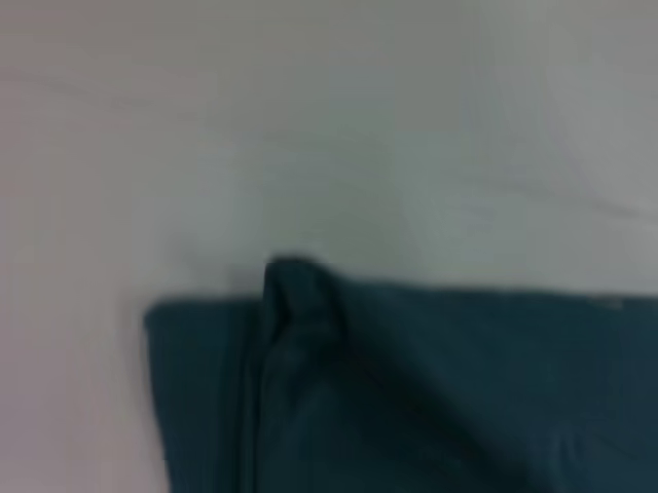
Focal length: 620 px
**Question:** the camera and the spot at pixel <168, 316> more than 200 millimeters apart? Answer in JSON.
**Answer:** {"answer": true}

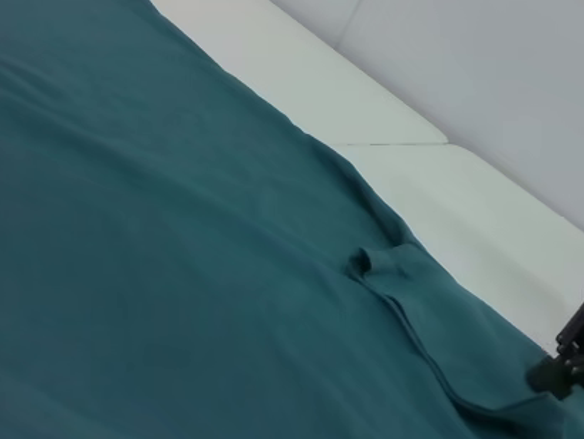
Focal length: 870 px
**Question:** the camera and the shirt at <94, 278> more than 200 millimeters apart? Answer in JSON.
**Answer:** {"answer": true}

